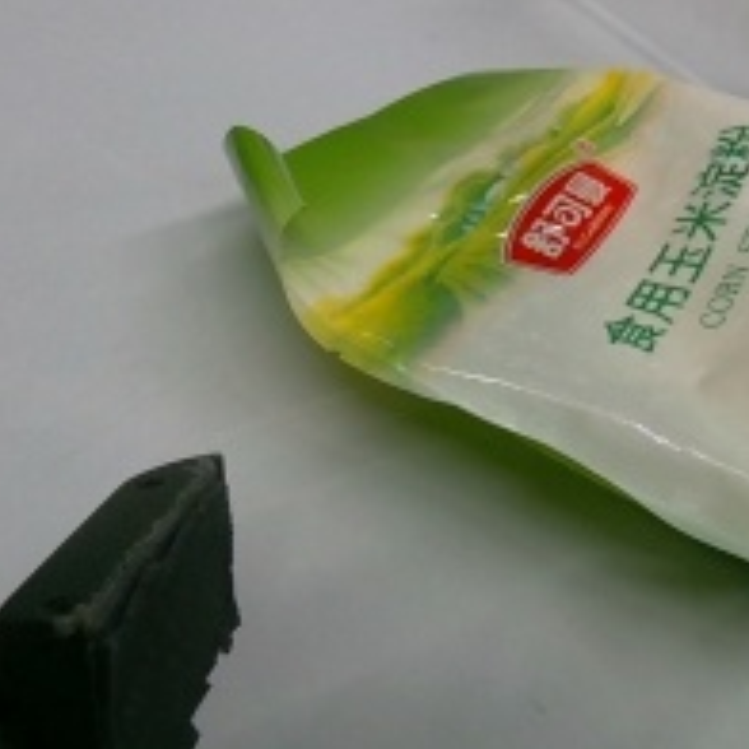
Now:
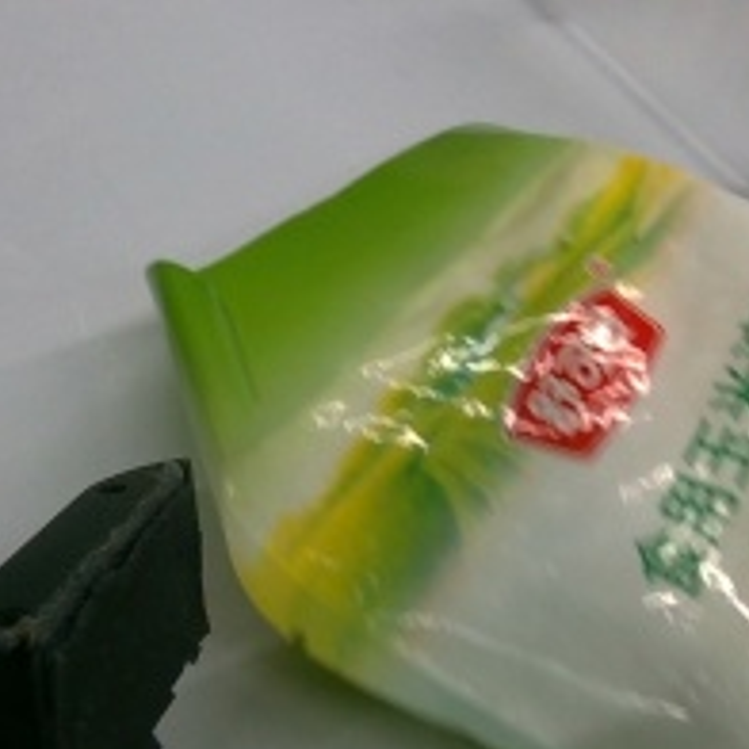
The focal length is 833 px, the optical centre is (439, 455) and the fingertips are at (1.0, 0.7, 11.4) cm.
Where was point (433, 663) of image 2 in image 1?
[440, 388]
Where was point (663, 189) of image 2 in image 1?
[639, 90]
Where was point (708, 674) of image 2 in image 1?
[656, 397]
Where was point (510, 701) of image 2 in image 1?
[499, 411]
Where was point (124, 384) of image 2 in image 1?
[211, 249]
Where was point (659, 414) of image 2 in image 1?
[628, 242]
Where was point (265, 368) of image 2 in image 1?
[318, 226]
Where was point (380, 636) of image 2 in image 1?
[399, 368]
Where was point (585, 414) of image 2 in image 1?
[567, 244]
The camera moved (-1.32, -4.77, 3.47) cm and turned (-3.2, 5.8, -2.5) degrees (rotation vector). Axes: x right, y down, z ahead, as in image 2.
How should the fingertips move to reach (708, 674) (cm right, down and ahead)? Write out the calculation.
In image 1: (656, 397)
Lens distortion: small
Corrected for the turn = (656, 397) rotated by (3.2, -5.8, 2.5) degrees = (572, 359)
Shift in y = 359 - 674 = -315 px
Pixels from centre = 359 - 455 = -96 px
Depth = (focal length × move down - pixels from centre × move ahead) / shift = (833 × (-4.77) - (-96) × 3.47) / (-315) = (-3973.41 - (-333.12)) / (-315) = -3640.29 / (-315) = 11.6 cm
Right of the camera = (x - centre x) × depth / focal length = (708 - 439) × 11.6 / 833 = 3.7 cm
Down from the camera = (y - centre y) × depth / focal length = (674 - 455) × 11.6 / 833 = 3.0 cm
Offset = (right, down, depth) - fingertips = (3.7, 3.0, 11.6) - (1.0, 0.7, 11.4) = (2.7, 2.3, 0.2) cm
Between the fingers? no
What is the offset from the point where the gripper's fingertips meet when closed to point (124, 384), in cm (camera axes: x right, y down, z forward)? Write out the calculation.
In image 1: (211, 249)
Lens distortion: small
Corrected for the turn = (211, 249) rotated by (3.2, -5.8, 2.5) degrees = (124, 179)
Shift in y = 179 - 384 = -205 px
Pixels from centre = 179 - 455 = -276 px
Depth = (focal length × move down - pixels from centre × move ahead) / shift = (833 × (-4.77) - (-276) × 3.47) / (-205) = (-3973.41 - (-957.72)) / (-205) = -3015.69 / (-205) = 14.7 cm
Right of the camera = (x - centre x) × depth / focal length = (124 - 439) × 14.7 / 833 = -5.6 cm
Down from the camera = (y - centre y) × depth / focal length = (384 - 455) × 14.7 / 833 = -1.3 cm
Offset = (right, down, depth) - fingertips = (-5.6, -1.3, 14.7) - (1.0, 0.7, 11.4) = (-6.6, -2.0, 3.3) cm
Between the fingers? no
